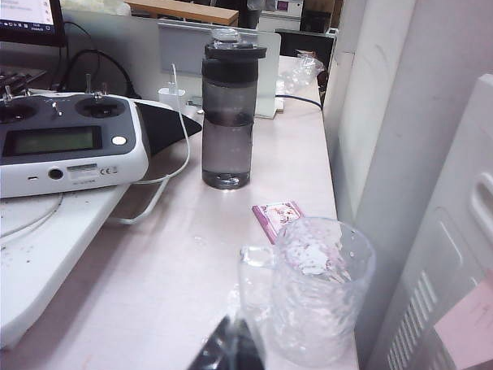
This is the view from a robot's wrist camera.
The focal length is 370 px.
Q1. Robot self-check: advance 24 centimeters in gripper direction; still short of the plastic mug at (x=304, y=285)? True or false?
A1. false

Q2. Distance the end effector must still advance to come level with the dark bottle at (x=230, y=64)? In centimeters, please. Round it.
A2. 39 centimeters

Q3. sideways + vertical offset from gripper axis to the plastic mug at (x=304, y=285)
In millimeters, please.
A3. right by 35 millimeters; down by 114 millimeters

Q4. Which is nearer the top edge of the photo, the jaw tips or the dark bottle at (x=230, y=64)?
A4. the dark bottle at (x=230, y=64)

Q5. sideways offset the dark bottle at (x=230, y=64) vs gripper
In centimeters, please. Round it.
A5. left by 4 centimeters

